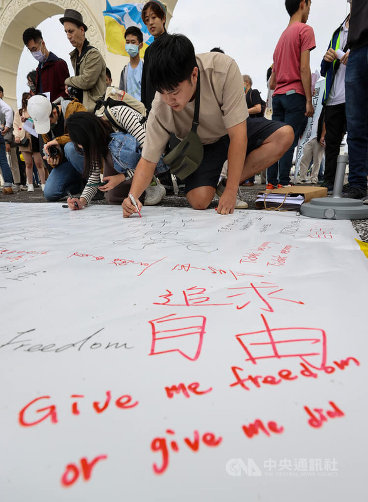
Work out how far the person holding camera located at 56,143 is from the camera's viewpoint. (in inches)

It's roughly 84.3 in from the lens.

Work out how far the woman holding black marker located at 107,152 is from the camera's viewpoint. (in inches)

It's roughly 75.0 in from the lens.

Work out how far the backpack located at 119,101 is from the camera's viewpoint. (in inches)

It's roughly 75.4 in from the lens.

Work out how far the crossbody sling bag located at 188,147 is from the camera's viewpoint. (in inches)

It's roughly 57.4 in from the lens.

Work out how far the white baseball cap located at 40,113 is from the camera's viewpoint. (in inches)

It's roughly 85.0 in from the lens.

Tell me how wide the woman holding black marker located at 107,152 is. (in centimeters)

46.8 cm, roughly.

